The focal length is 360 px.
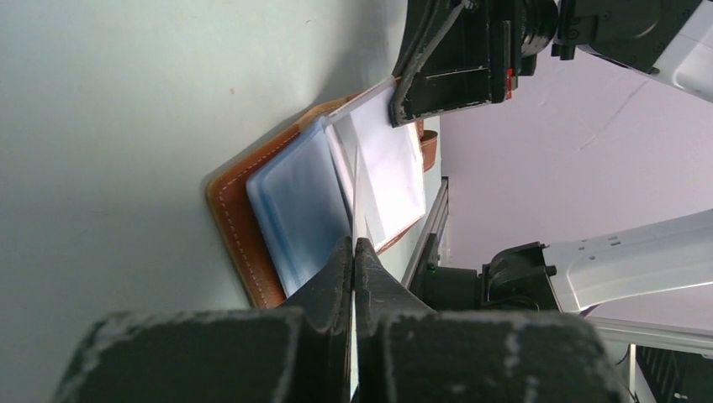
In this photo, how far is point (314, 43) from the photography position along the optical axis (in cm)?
17.6

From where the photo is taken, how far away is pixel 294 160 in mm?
141

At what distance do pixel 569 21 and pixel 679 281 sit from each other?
25.3cm

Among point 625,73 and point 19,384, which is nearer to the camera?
point 19,384

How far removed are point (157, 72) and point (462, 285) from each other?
381 mm

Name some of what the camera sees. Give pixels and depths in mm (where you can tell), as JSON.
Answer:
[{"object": "thin white card", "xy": [388, 164], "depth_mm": 209}, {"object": "pale blue clear sleeve", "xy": [298, 201]}]

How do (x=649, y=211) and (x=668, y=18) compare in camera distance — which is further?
(x=649, y=211)

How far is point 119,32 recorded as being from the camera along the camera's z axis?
0.273ft

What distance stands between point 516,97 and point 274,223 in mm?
604

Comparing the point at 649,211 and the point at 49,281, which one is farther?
the point at 649,211

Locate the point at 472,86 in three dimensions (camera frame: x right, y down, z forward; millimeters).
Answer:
(75, -77, 236)

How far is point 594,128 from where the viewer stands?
1.958 ft

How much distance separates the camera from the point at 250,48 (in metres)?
0.129

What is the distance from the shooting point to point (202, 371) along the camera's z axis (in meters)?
0.031

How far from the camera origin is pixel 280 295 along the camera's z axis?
0.145 metres

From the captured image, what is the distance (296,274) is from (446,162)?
0.599 metres

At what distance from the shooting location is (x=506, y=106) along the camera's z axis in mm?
628

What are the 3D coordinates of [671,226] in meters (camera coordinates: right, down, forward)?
(0.295, 0.022, 0.337)
